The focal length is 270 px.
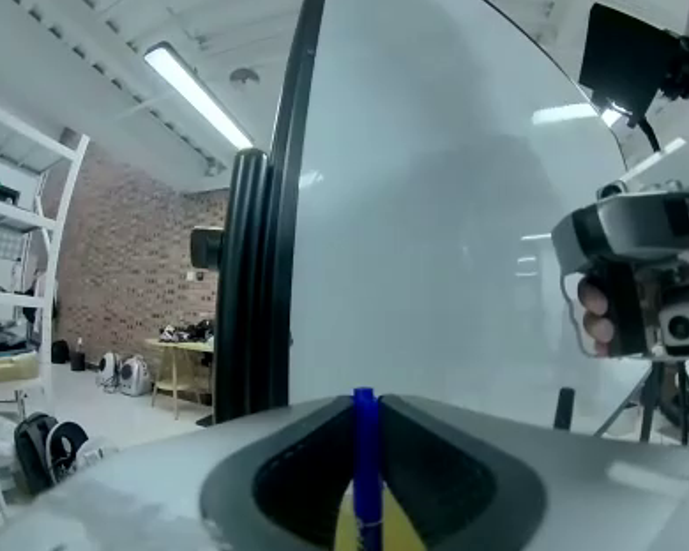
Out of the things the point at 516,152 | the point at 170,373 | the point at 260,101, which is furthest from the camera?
the point at 170,373

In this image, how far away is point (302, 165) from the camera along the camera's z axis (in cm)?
16.4

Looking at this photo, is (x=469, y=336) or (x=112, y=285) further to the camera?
(x=112, y=285)

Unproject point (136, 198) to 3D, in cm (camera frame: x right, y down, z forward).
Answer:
(-270.9, -96.2, 292.3)

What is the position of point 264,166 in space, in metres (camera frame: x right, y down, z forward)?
(-0.045, -0.060, 0.140)

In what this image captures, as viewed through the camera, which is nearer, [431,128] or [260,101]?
[431,128]

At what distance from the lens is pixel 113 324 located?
2795mm

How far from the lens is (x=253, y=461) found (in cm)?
7.6

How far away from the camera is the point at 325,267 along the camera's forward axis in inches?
6.50

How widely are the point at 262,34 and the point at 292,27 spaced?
217mm

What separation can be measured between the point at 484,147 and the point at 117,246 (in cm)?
408.8

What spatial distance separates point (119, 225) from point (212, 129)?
1.973 meters

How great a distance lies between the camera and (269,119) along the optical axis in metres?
2.224

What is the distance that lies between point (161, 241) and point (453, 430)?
11.644ft

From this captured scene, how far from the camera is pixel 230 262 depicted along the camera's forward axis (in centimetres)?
13.1

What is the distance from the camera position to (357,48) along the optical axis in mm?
196

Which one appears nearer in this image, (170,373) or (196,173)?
(170,373)

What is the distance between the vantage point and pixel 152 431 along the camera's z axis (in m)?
1.789

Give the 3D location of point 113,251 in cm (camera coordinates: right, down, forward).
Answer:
(-301.5, -27.4, 289.9)

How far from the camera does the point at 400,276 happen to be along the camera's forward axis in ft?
0.616

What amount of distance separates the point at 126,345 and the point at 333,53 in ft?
12.563

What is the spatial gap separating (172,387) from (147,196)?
232.1cm

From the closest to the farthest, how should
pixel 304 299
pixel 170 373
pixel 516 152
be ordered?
1. pixel 304 299
2. pixel 516 152
3. pixel 170 373
